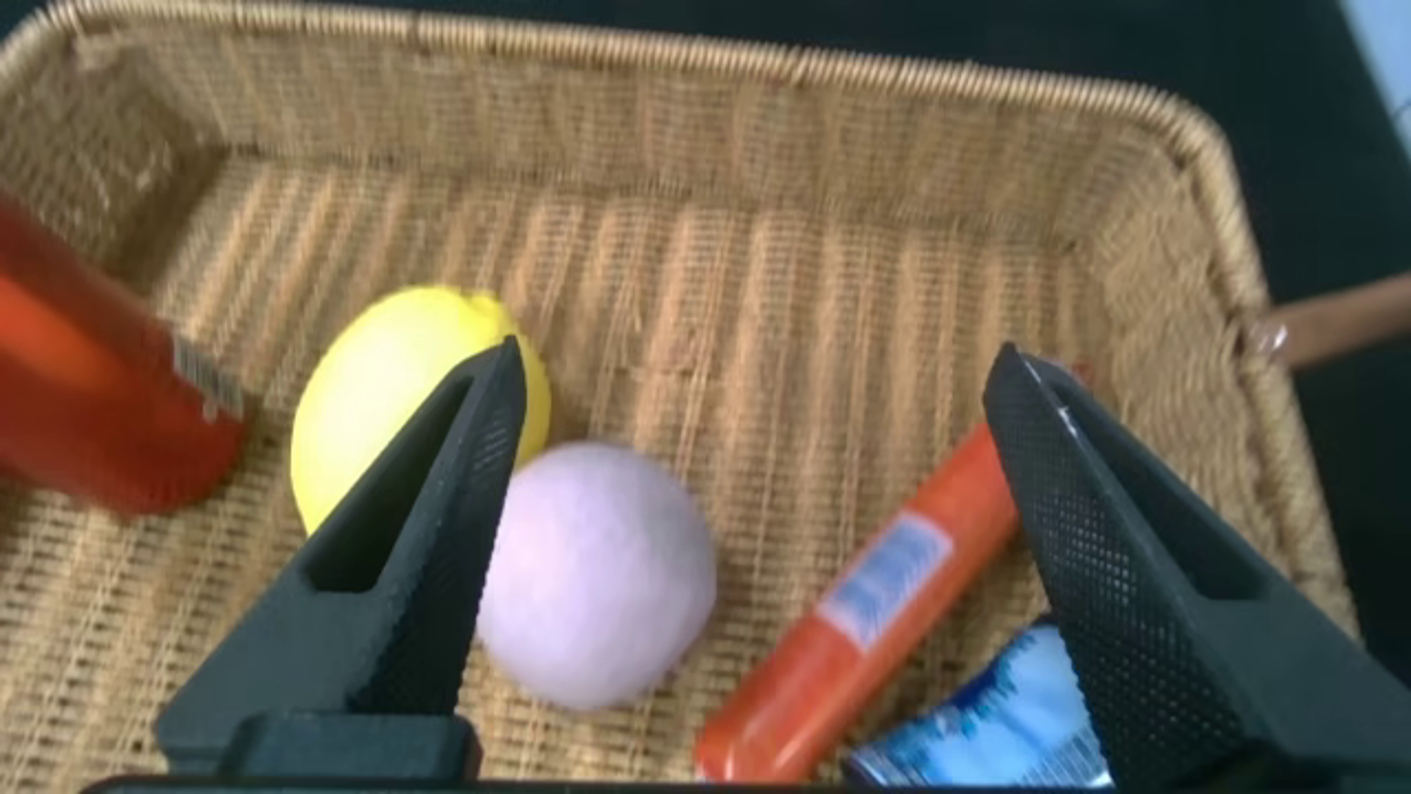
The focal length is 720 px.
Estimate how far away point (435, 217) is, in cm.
28.5
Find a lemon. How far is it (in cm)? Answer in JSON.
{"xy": [389, 378], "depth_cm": 18.7}
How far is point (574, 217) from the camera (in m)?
0.286
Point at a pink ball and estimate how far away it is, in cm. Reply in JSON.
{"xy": [596, 576], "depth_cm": 17.0}
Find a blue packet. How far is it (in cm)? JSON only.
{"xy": [995, 717], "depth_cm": 16.8}
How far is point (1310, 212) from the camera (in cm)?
29.7
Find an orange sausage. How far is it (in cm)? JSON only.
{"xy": [885, 585], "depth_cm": 19.6}
